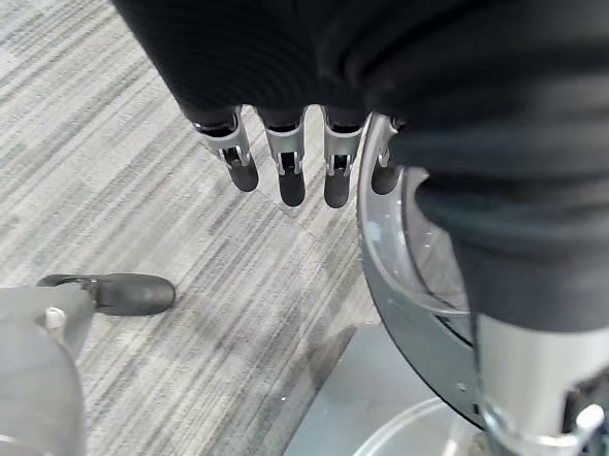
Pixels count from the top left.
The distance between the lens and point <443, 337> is 308 millimeters.
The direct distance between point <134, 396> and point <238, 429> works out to 163 millimeters.
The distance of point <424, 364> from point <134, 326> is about 414 millimeters.
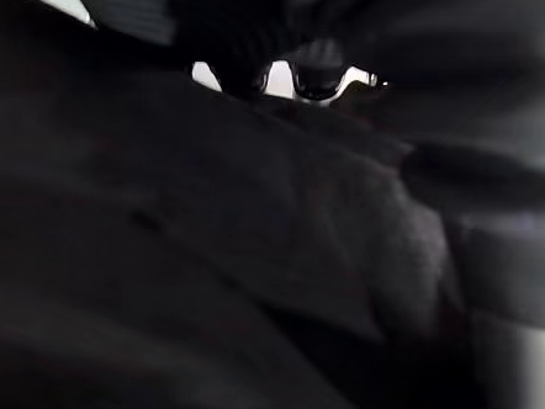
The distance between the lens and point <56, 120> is 93 millimeters.
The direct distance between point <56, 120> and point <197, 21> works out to 47 millimeters.
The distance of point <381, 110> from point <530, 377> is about 47 millimeters.
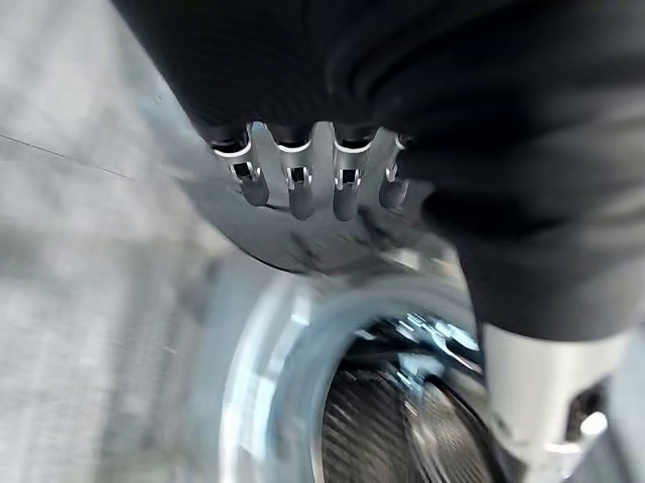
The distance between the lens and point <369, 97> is 63 millimeters.
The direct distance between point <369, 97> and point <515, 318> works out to 54 millimeters.
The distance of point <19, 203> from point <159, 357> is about 292 millimeters.
